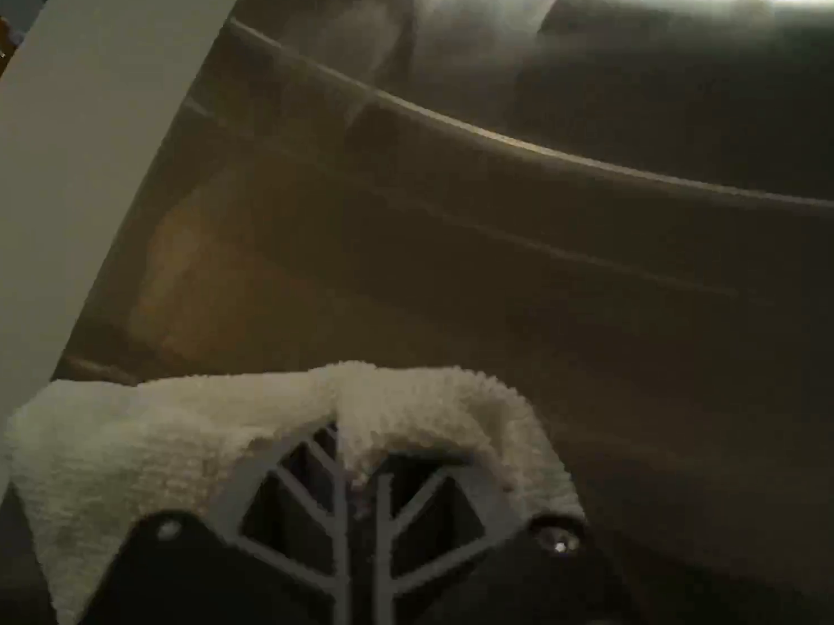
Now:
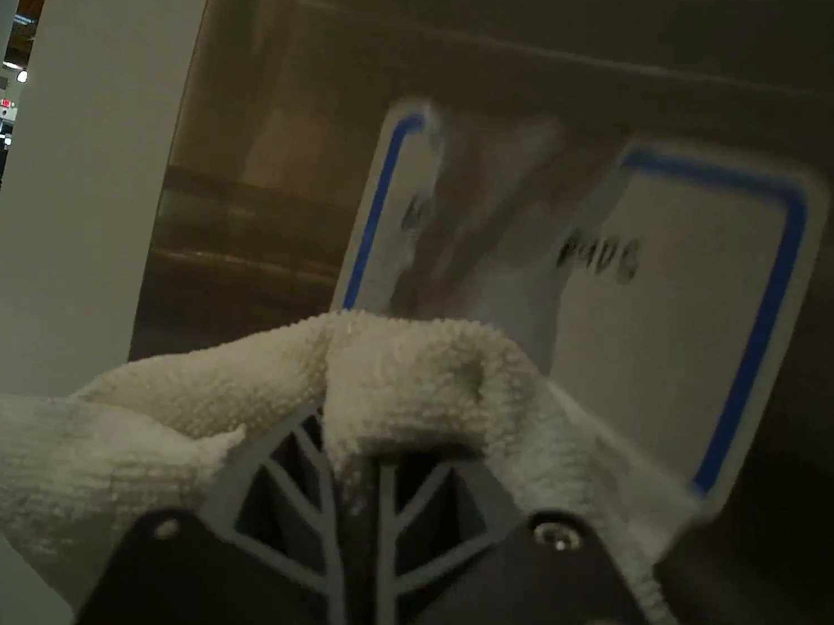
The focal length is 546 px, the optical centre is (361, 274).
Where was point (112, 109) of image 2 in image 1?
[7, 319]
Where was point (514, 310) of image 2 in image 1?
out of view
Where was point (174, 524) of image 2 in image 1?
on the gripper
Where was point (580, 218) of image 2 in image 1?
out of view
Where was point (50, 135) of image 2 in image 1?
out of view
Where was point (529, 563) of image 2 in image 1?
on the gripper
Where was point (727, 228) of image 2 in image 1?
out of view
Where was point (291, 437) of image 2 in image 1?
on the gripper
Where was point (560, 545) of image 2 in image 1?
on the gripper
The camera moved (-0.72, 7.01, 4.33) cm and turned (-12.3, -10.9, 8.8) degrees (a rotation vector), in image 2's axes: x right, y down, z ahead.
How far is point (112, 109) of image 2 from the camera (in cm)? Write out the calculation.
In image 1: (7, 319)
Lens distortion: too large to triangulate
Estimated depth ≈ 27.0 cm
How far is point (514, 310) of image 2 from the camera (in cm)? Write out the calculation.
In image 1: out of view, so can't triangulate
Estimated depth ≈ 9.0 cm
